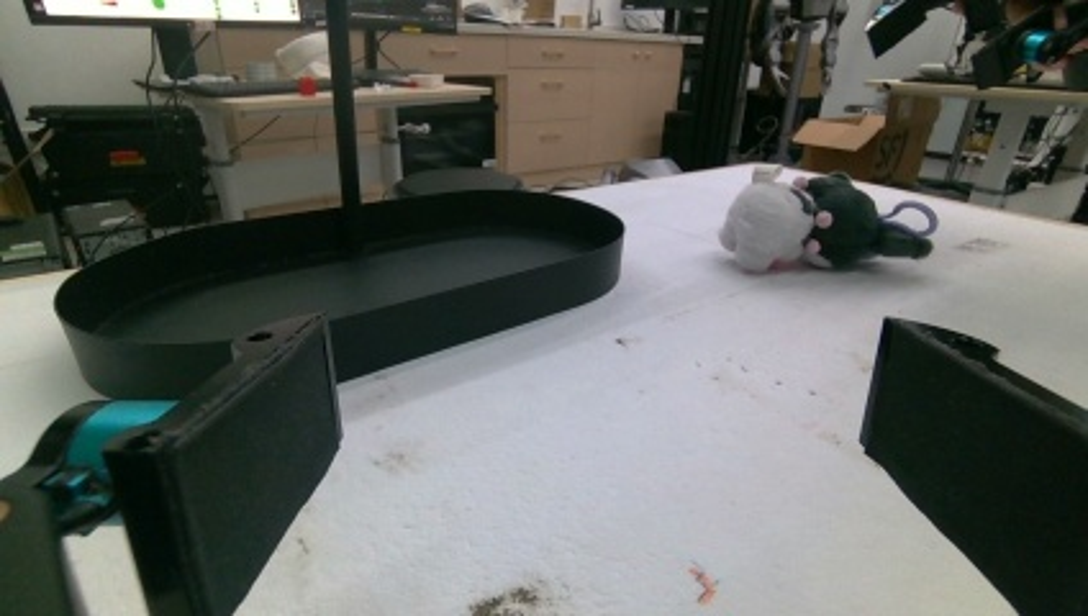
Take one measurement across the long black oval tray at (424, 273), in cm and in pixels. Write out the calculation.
Physical span ≈ 25.5 cm
Edges: (66, 333), (620, 255)
Span in the image = √((620 - 66)² + (333 - 255)²) = 559 px
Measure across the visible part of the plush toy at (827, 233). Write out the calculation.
Physical span ≈ 6.1 cm
Edges: (827, 175), (827, 268)
Span in the image = 268 - 175 = 93 px
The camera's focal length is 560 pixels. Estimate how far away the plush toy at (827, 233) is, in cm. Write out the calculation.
Distance from the camera = focal length × physical span / span in the image = 560 × 6.1 / 93 = 36.7 cm
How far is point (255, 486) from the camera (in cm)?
7.1
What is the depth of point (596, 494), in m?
0.18
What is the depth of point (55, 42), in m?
2.40
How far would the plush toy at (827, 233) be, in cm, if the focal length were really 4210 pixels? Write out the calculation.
Distance from the camera = focal length × physical span / span in the image = 4210 × 6.1 / 93 = 276.1 cm
